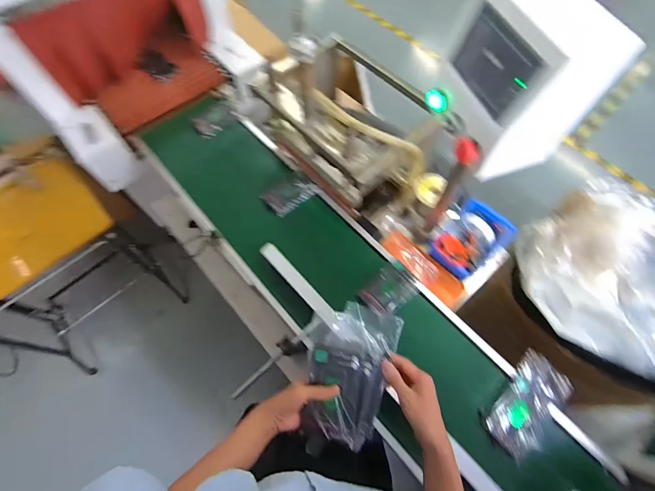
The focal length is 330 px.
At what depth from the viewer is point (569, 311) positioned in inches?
37.44

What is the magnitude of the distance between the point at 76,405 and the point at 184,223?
104.4 centimetres

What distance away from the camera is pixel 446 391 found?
0.697 m

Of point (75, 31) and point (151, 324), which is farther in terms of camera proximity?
point (151, 324)

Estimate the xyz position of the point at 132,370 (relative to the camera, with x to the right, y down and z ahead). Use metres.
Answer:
(-0.867, 0.553, 1.468)

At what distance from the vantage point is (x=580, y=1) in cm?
39.6

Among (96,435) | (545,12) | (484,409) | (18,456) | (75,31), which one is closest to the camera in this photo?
(545,12)

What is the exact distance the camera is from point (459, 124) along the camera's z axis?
51.0 centimetres

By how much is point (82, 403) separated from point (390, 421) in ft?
4.470

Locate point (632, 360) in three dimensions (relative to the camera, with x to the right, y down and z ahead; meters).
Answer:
(0.844, 0.319, 0.914)

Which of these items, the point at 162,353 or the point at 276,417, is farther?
the point at 162,353

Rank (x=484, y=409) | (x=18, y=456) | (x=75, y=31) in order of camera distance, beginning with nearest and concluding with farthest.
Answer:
(x=484, y=409), (x=75, y=31), (x=18, y=456)

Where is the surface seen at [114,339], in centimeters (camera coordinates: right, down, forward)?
(-93.3, 41.1, 145.0)

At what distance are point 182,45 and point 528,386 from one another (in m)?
1.306

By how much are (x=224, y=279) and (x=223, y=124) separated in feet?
1.633

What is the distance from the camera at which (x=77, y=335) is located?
4.522 feet

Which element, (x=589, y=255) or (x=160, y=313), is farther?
(x=160, y=313)

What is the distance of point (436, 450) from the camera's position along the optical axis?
0.452m

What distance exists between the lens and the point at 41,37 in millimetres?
844

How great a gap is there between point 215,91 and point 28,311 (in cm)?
110.9

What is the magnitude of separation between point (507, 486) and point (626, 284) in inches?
29.58

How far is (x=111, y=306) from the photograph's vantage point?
144.6 centimetres

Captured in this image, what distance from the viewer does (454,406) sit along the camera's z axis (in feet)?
2.242
